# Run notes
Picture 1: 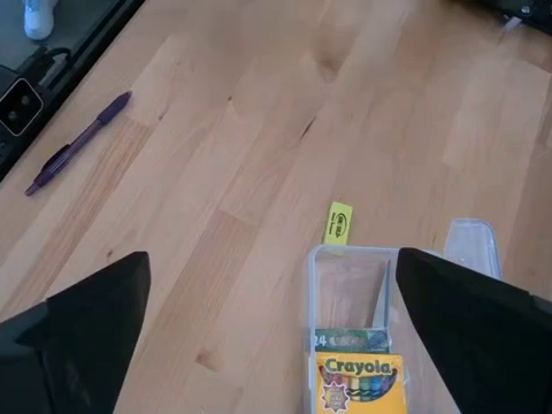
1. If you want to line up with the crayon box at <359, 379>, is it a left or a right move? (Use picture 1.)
right
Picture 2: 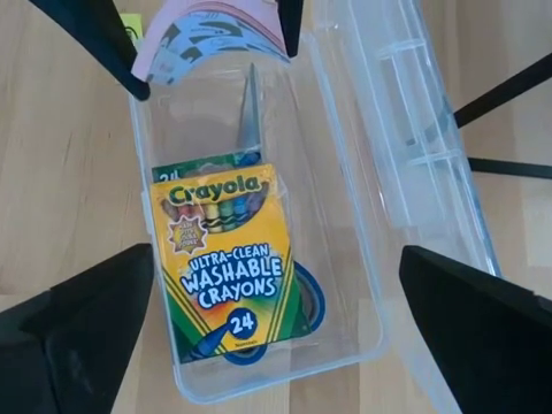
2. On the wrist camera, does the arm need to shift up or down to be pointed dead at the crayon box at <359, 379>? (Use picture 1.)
down
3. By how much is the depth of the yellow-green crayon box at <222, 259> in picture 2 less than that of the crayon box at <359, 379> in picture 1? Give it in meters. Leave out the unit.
0.088
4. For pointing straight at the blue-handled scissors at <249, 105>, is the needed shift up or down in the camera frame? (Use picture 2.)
up
